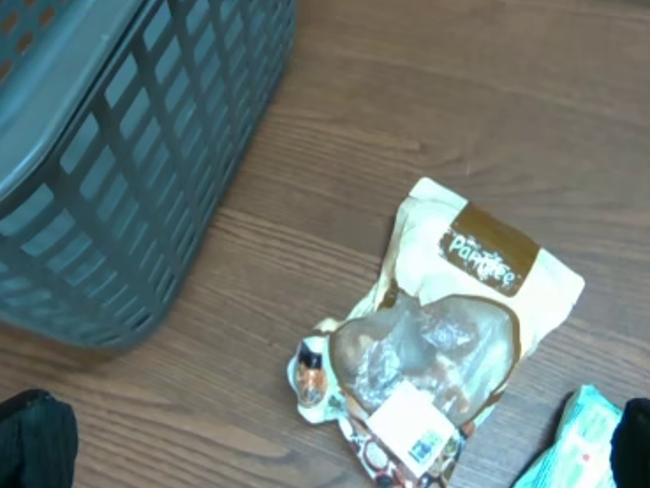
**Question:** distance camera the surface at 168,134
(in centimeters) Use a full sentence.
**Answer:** The z-distance from the camera to the surface at 168,134 is 31.8 centimeters.

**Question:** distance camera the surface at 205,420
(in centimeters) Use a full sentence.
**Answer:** The z-distance from the camera to the surface at 205,420 is 42.0 centimeters.

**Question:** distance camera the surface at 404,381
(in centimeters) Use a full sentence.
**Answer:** The z-distance from the camera to the surface at 404,381 is 38.9 centimeters.

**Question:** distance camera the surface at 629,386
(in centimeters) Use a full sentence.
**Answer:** The z-distance from the camera to the surface at 629,386 is 41.7 centimeters.

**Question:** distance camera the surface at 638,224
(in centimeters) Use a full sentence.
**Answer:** The z-distance from the camera to the surface at 638,224 is 47.5 centimeters.

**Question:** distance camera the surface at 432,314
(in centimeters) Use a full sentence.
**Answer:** The z-distance from the camera to the surface at 432,314 is 41.4 centimeters.

